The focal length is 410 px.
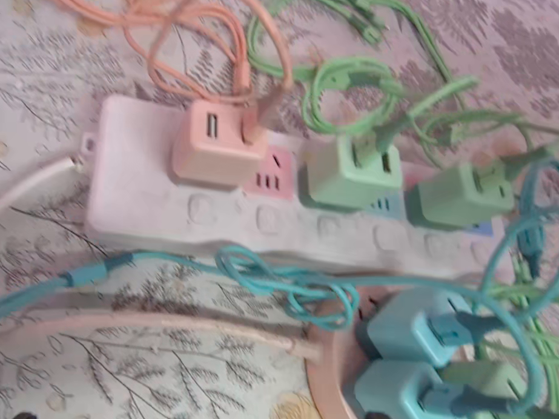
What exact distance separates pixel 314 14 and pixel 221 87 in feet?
0.421

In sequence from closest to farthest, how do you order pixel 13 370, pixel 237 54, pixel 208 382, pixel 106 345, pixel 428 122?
pixel 13 370
pixel 106 345
pixel 208 382
pixel 237 54
pixel 428 122

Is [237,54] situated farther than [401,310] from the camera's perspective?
Yes

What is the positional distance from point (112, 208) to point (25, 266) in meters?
0.057

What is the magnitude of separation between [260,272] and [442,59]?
1.004 feet

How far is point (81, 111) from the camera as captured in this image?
237mm

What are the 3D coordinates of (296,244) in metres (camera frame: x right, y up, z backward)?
(0.008, -0.020, -0.249)

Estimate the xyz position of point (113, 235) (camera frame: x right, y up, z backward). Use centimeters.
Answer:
(-8.8, -1.3, -20.2)

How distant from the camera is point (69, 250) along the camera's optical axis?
210mm

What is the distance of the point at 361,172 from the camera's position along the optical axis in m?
0.229

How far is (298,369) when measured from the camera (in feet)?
0.848

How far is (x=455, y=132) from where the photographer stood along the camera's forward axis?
0.373 m

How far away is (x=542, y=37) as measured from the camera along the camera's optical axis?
545 mm

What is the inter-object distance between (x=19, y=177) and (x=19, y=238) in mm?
34

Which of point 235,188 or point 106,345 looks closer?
point 106,345

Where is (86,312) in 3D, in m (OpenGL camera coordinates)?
(-0.105, -0.053, -0.206)

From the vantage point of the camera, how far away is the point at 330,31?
1.227ft

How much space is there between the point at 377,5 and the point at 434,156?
15.2 centimetres

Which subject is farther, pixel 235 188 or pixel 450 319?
pixel 235 188

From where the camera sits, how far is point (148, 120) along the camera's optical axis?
22.5cm

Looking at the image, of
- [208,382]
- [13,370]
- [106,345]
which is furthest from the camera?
[208,382]

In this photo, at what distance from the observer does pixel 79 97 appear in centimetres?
23.9

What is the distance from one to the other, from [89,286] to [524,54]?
520 millimetres
